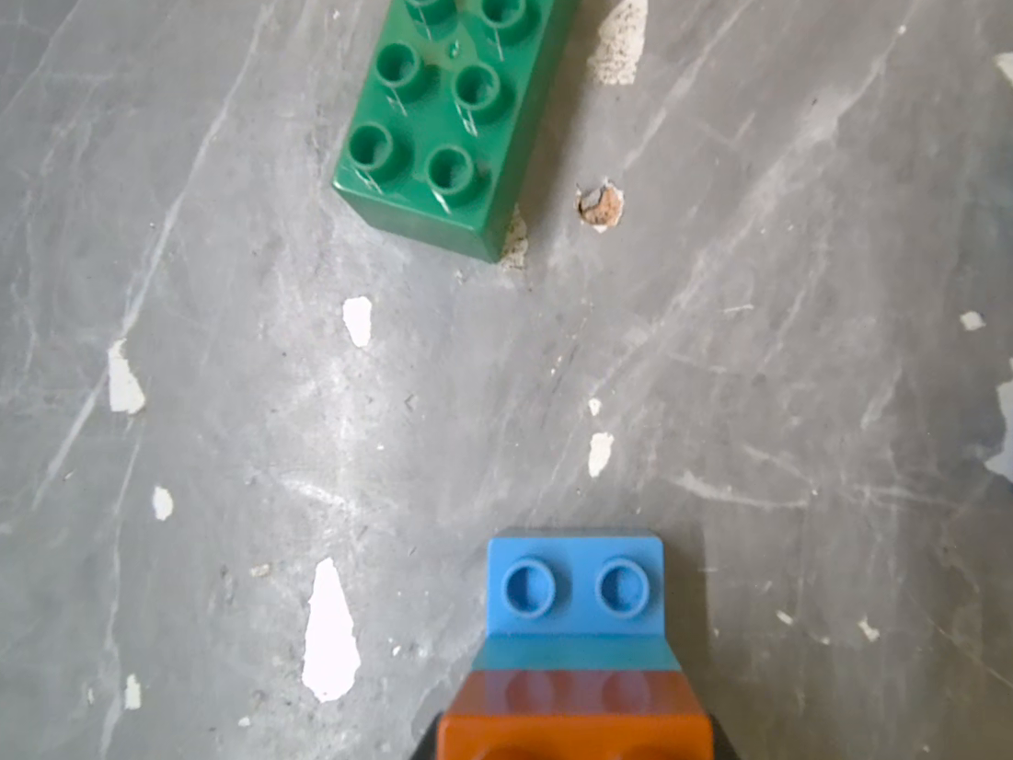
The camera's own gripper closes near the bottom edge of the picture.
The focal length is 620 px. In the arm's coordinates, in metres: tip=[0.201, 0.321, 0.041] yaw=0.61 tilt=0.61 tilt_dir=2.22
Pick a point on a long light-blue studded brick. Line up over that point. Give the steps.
Long light-blue studded brick: at (574, 588)
Where the gripper would land: (567, 747)
Gap right in the picture ≈ 0.001 m
Gap up in the picture ≈ 0.020 m
Picture right, in the arm's axes = (cos(yaw), sin(yaw)) = (cos(0.61), sin(0.61)) = (0.820, 0.573)
Picture up, in the arm's axes = (-sin(yaw), cos(yaw)) = (-0.573, 0.820)
Move = gap right × picture right + gap up × picture up = 0.001 × (0.820, 0.573) + 0.020 × (-0.573, 0.820) = (-0.011, 0.017) m
Goal = tip + move = (0.201, 0.321) + (-0.011, 0.017) = (0.190, 0.338) m
Distance to move = √((-0.011)² + 0.017²) = 0.02025 m
Lined up already (within 0.02 m)? 0.02025 ≥ 0.02, so no
